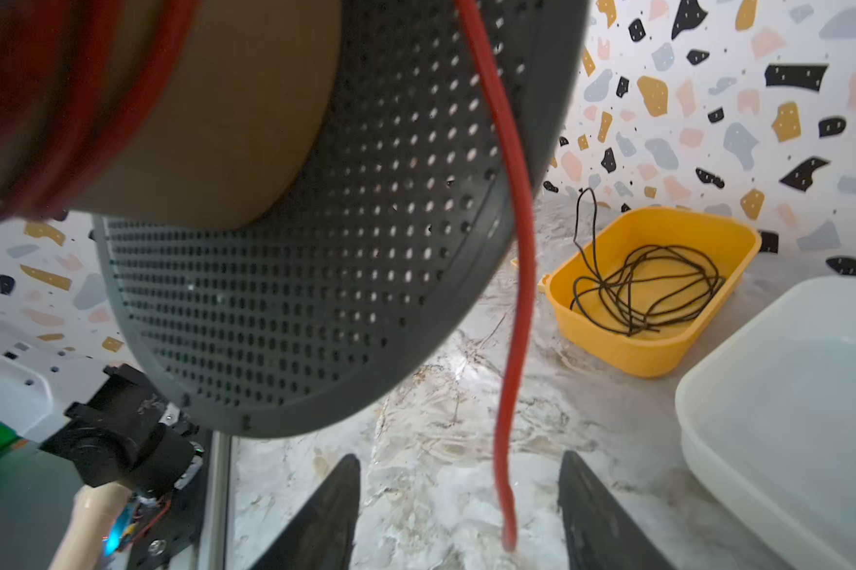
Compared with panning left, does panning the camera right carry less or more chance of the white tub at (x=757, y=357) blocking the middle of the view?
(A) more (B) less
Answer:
A
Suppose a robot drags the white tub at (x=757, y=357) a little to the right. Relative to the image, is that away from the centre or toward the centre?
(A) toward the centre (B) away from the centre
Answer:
B
